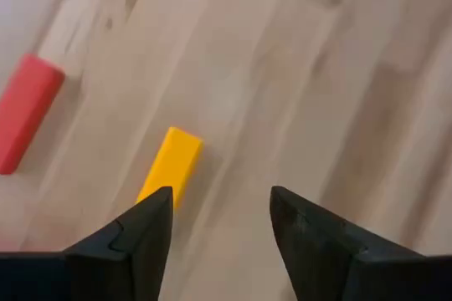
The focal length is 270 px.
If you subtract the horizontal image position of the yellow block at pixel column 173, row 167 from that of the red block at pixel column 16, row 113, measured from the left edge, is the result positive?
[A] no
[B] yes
A
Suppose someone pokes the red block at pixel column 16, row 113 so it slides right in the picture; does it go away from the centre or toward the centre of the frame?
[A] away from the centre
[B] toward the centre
B
